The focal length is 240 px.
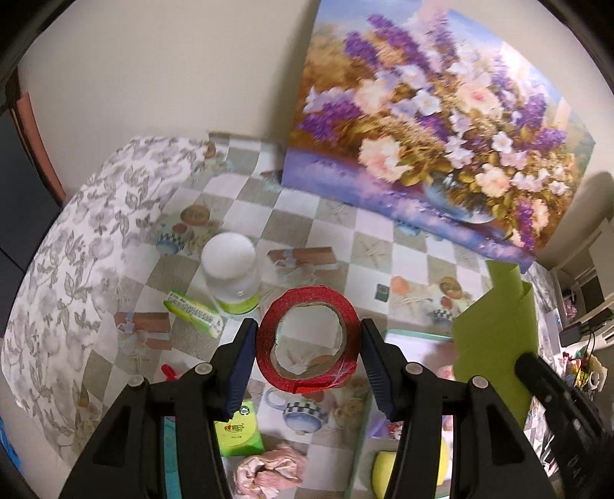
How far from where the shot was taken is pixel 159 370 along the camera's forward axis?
22.0 centimetres

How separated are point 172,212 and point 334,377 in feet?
1.163

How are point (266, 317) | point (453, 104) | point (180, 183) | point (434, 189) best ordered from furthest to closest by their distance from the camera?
1. point (180, 183)
2. point (434, 189)
3. point (453, 104)
4. point (266, 317)

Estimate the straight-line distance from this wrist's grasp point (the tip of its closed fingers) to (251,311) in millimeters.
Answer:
162

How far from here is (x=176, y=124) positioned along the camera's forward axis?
0.418 meters

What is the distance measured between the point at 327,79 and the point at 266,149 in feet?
0.585

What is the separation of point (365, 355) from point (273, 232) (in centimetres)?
26.5

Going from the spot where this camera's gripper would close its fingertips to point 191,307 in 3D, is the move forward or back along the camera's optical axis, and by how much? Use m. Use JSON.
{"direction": "forward", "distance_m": 0.092}

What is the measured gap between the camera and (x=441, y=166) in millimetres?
302

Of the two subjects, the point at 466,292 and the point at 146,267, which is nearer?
the point at 146,267

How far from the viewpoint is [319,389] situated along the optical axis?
0.345ft

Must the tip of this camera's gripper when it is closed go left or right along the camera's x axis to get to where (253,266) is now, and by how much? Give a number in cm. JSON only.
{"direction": "left", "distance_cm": 4.6}

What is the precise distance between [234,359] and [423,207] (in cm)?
37.9

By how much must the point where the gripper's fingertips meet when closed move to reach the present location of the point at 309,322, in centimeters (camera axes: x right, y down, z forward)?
(0.4, 3.7, 15.1)

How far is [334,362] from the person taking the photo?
10.7 centimetres

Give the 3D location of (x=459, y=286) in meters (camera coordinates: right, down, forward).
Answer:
(0.258, 0.038, 0.336)

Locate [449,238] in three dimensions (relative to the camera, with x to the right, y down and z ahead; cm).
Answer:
(26.9, -4.7, 38.1)

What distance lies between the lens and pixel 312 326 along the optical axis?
0.916 feet

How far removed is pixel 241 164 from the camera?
40.5 centimetres

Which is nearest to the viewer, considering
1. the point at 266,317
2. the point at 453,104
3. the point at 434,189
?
the point at 266,317

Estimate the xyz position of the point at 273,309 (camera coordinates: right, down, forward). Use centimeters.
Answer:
(-1.6, 2.2, 11.4)

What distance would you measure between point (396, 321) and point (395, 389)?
247 mm

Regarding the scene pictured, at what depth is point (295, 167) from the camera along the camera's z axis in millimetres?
360

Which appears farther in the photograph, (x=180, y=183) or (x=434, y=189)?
(x=180, y=183)

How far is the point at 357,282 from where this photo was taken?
31.6cm

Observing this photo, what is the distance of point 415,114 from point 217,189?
0.338 m

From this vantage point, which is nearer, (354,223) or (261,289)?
(261,289)
